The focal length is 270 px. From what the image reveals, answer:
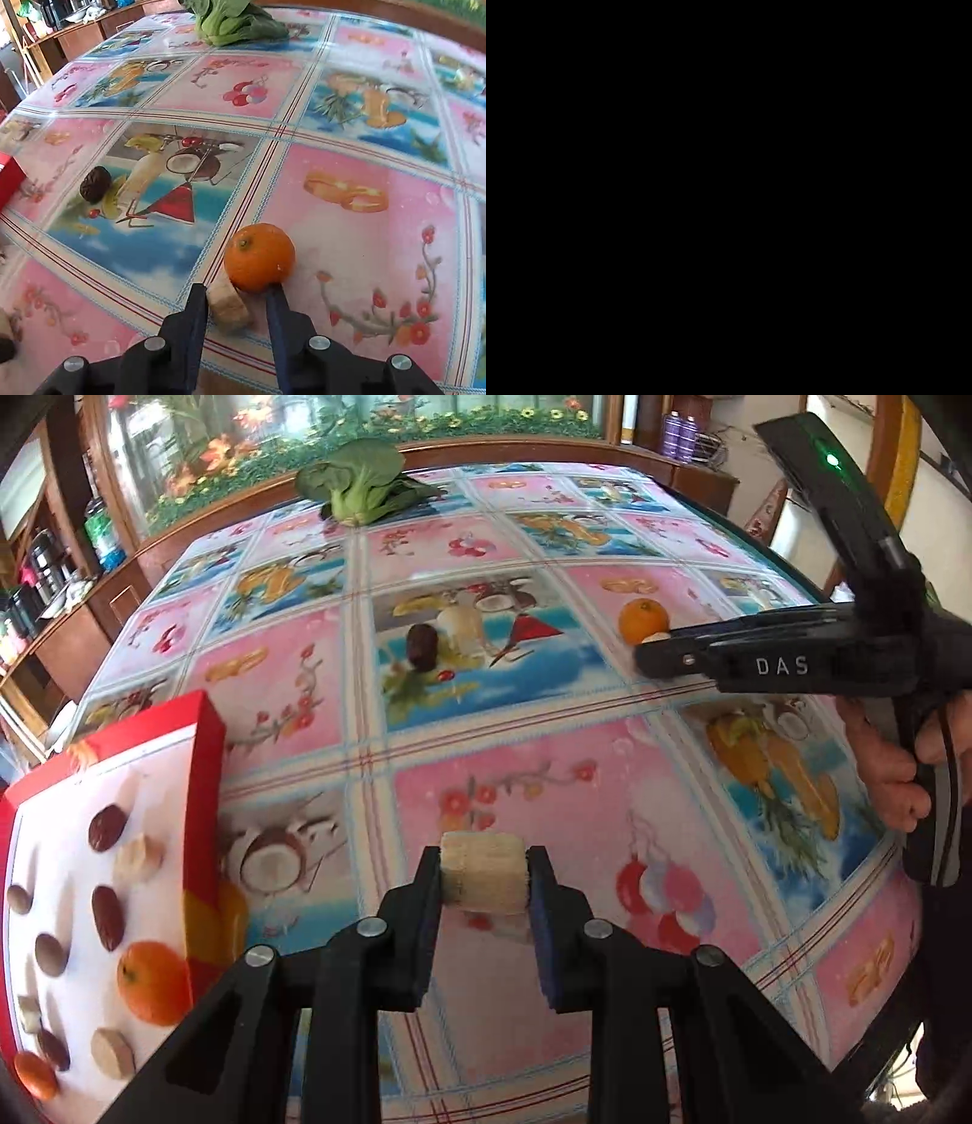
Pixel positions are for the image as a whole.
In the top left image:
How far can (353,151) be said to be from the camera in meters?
0.178

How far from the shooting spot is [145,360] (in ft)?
0.212

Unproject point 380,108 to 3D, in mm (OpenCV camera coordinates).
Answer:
(119, -79, 209)

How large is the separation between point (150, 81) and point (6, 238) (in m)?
0.226

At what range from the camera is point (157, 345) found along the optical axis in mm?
72

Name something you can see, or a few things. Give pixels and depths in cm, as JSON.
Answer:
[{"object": "dark date", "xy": [95, 184], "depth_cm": 17.6}, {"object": "orange", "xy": [259, 257], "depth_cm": 11.1}]

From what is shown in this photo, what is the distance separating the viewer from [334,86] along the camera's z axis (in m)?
0.234

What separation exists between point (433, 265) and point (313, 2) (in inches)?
44.10

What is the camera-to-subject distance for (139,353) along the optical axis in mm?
67

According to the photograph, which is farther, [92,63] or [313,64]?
[92,63]

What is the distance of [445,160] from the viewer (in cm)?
16.7

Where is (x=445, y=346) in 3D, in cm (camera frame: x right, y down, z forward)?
(10.1, 7.0, 9.2)

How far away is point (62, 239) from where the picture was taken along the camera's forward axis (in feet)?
0.518

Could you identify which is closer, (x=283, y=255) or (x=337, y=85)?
(x=283, y=255)

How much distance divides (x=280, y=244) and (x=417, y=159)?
13.2 centimetres

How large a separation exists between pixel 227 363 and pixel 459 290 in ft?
0.421

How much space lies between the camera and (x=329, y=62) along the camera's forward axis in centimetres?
27.1

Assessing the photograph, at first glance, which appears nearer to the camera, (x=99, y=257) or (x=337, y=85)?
(x=99, y=257)
